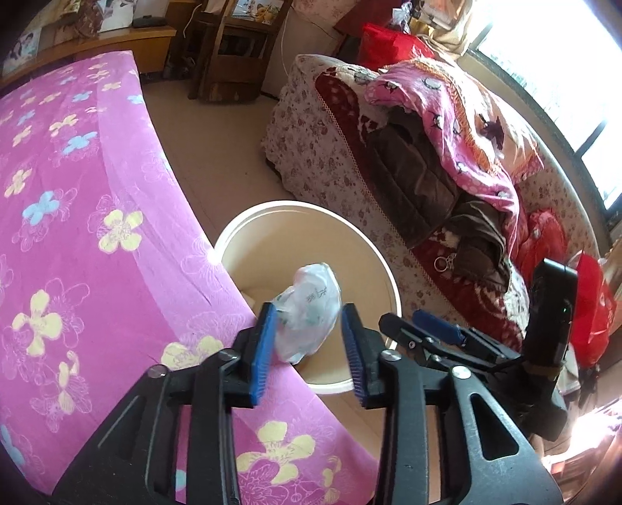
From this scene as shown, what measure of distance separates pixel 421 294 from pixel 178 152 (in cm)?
97.9

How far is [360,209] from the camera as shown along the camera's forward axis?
63.8 cm

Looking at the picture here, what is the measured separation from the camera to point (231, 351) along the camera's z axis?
8.1cm

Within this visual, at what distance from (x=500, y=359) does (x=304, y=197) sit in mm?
769

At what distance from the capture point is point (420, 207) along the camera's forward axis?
1.580ft

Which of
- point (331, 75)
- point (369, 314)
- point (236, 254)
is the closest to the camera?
point (236, 254)

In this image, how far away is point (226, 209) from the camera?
2.451 feet

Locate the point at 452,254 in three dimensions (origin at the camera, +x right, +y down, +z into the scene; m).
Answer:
(0.328, 0.001, 0.476)

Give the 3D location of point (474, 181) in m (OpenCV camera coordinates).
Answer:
(0.411, -0.178, 0.466)

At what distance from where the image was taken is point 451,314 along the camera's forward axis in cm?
51.6

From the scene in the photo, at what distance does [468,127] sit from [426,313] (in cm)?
56.3

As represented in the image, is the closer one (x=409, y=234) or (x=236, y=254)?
(x=236, y=254)

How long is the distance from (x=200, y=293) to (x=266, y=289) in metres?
0.360

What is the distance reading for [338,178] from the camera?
659mm

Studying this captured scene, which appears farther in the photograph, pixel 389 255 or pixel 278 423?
pixel 389 255

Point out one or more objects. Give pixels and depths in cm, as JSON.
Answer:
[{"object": "crumpled plastic bag", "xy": [311, 295], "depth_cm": 11.4}]

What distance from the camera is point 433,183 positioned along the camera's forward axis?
0.481 m

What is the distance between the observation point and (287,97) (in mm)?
699
